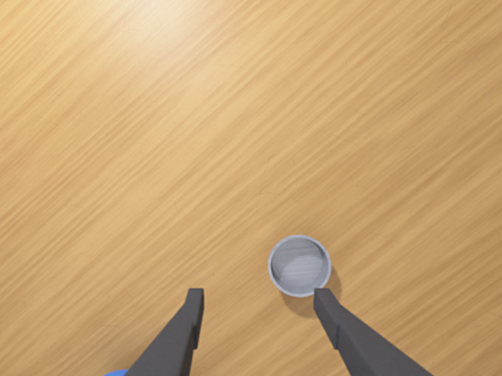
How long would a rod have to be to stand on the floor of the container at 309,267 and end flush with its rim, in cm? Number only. 1.3
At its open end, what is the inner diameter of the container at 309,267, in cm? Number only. 3.6
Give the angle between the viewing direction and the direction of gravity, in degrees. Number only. 2
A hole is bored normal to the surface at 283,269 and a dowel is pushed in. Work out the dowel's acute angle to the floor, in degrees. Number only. 90
